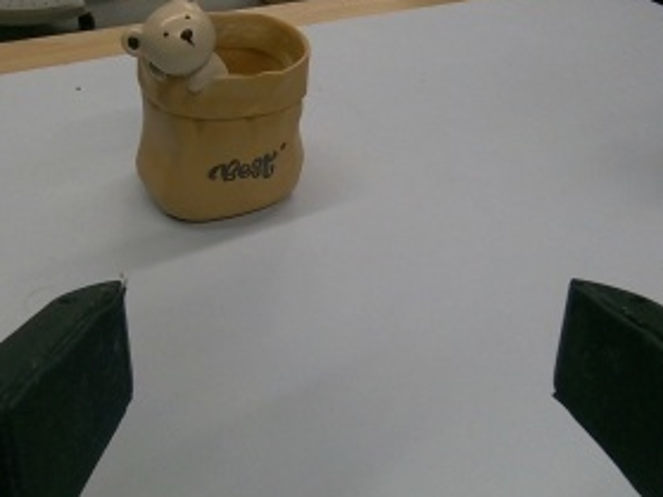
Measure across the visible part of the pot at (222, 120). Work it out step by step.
Physical span: about 7.1 cm
Edges: (143, 105), (302, 105)
Apparent span = 302 - 143 = 159 px
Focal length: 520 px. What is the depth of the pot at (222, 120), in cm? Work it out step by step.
Distance = focal length * physical span / apparent span = 520 * 7.1 / 159 = 23.2 cm
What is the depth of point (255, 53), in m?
0.261
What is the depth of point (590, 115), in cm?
37.3
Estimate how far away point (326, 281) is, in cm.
24.3
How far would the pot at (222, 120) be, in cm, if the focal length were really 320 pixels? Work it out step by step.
Distance = focal length * physical span / apparent span = 320 * 7.1 / 159 = 14.3 cm
